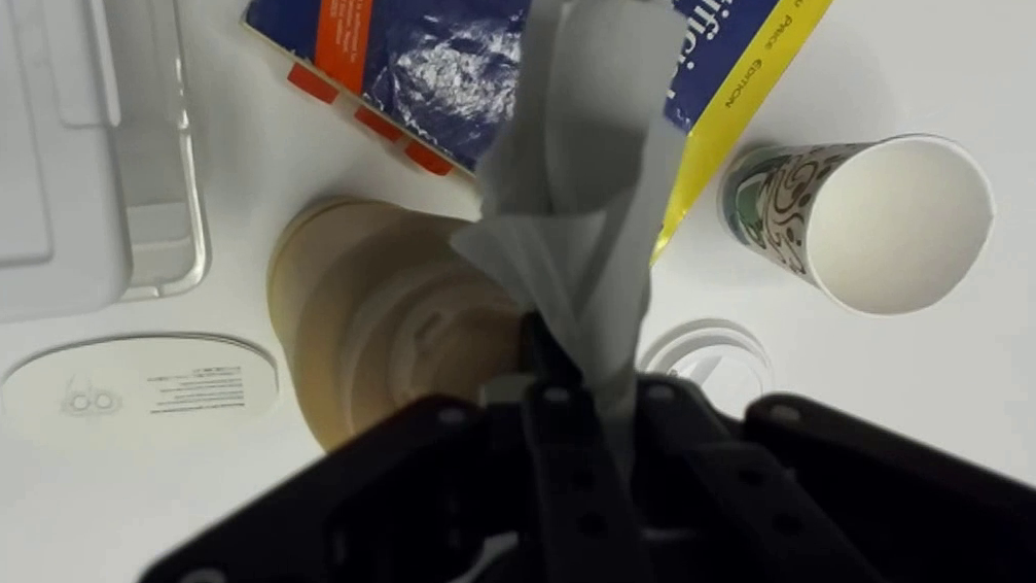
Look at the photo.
Is a rightward sweep from the image centre the one that risks meeting the patterned paper cup?
A: no
B: yes
B: yes
Say someone nudges the patterned paper cup straight away from the middle of the picture. Would it slide left or right?
A: right
B: left
A: right
